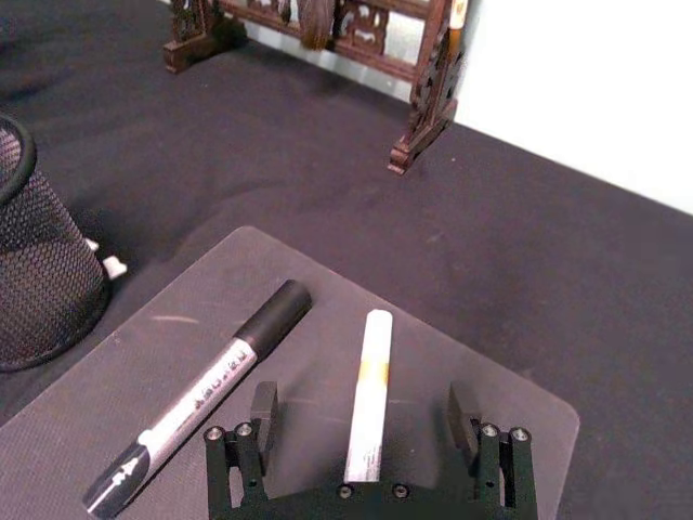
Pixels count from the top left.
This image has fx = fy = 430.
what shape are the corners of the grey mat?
The visible corners are rounded.
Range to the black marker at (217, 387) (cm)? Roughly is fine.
The depth is 20 centimeters.
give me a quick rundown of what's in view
A dark cloth-covered surface holds a grey mat with a marker and a white stick-like object on it, and the black gripper is at the bottom edge. A black mesh container stands on the left. A carved dark wooden stand with brushes hanging from it is at the back, near a white surface.
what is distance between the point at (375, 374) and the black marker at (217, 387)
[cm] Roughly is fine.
7 centimeters
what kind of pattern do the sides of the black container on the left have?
Fine open mesh
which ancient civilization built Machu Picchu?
The Inca built Machu Picchu.
